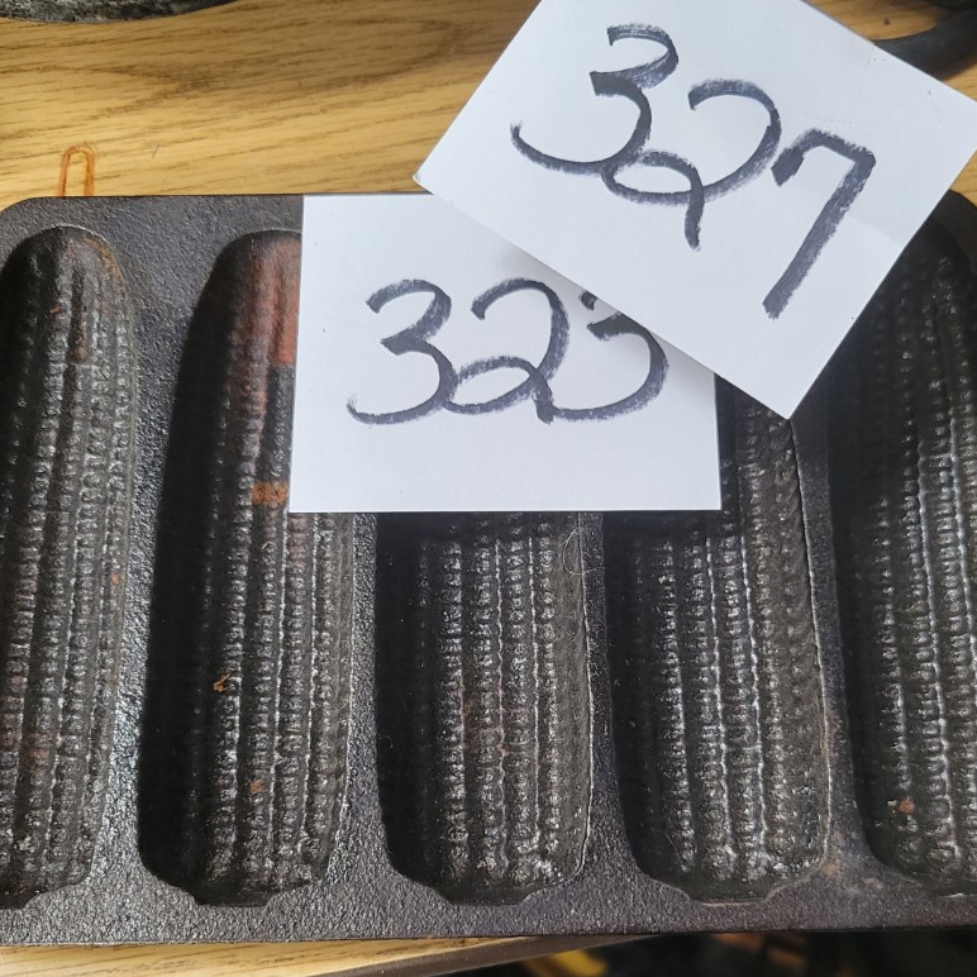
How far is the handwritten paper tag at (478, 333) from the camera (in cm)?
24.8
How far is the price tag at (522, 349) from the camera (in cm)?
24.8
